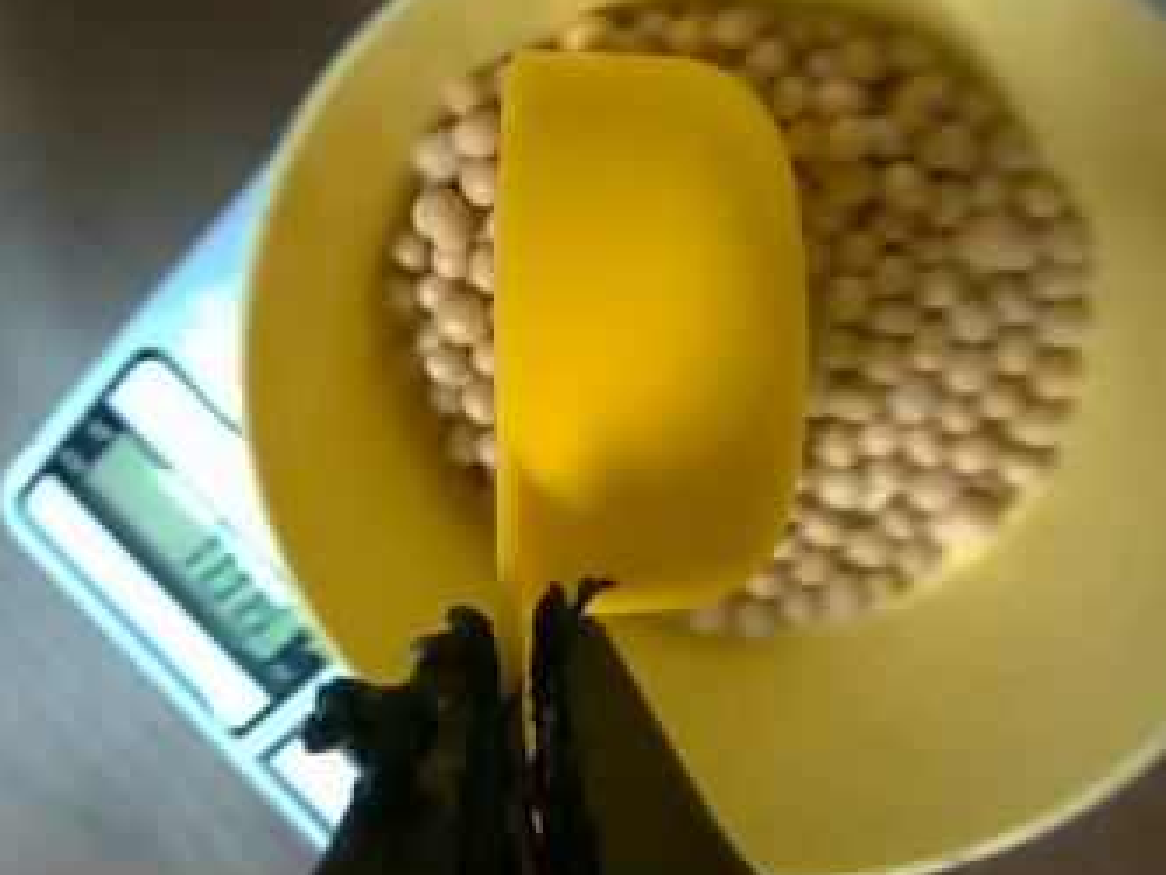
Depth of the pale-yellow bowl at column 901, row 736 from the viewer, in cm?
14.9 cm or so.
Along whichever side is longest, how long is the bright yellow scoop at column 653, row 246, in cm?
It's 5.8 cm long.
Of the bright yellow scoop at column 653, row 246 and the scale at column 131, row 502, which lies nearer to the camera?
the bright yellow scoop
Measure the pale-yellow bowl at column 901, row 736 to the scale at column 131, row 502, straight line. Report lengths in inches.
Roughly 5.8 in.
